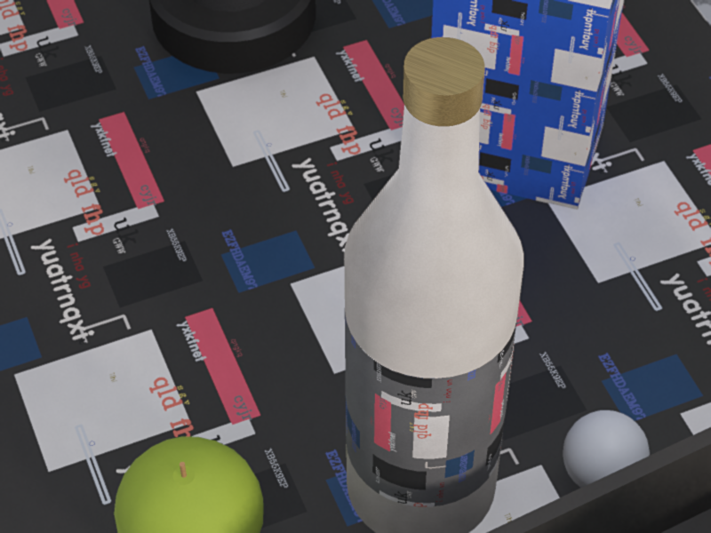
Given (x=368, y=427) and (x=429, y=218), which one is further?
(x=368, y=427)

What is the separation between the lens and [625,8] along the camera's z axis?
1.086 metres

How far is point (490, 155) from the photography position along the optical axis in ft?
3.185

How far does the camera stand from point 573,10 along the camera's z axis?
86.7cm

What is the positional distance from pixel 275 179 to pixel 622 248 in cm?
20.3

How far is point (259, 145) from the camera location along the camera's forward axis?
1016mm

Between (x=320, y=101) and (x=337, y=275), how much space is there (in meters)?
0.132

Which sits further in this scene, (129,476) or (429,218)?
(129,476)

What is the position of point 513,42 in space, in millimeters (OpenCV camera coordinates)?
(82, -117, 897)

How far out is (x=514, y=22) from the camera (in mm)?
886

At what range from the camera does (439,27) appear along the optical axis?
905 mm

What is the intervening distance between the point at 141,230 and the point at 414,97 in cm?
37.1

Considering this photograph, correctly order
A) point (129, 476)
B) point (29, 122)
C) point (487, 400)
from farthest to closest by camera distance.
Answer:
point (29, 122), point (129, 476), point (487, 400)

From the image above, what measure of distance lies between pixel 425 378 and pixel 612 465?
151 millimetres

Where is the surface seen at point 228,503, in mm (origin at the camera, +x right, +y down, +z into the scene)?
(-59, 110, 802)

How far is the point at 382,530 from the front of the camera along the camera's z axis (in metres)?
0.853

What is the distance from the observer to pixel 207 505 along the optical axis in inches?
31.41

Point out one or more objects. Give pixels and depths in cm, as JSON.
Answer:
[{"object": "bottle", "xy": [430, 314], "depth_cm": 70.3}]
